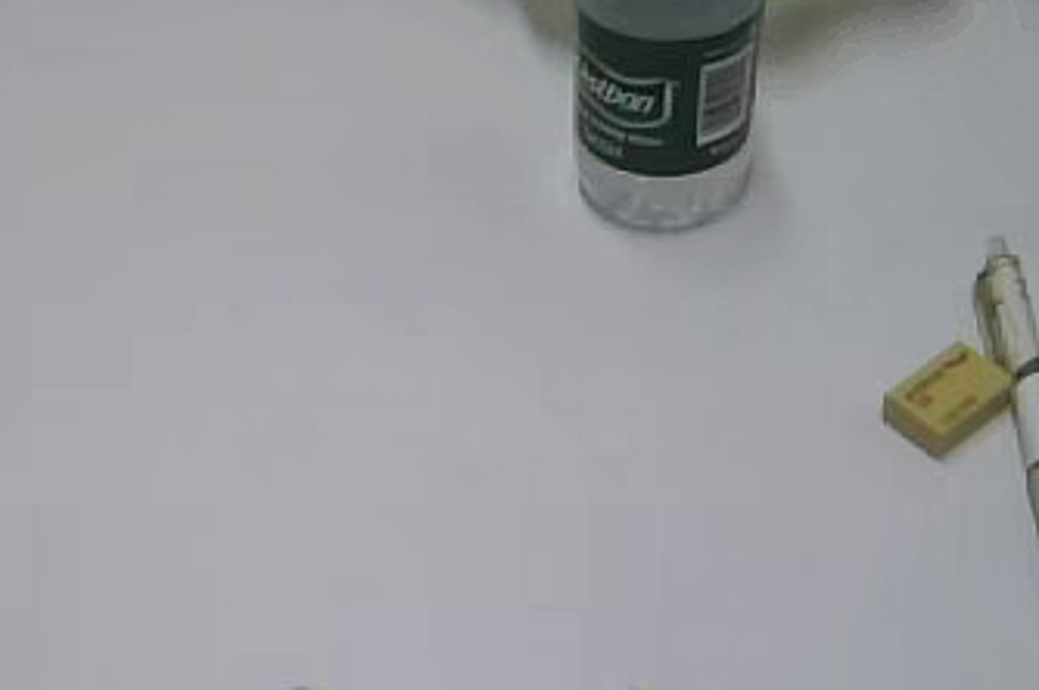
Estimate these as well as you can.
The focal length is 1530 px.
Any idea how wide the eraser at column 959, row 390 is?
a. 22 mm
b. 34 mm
a
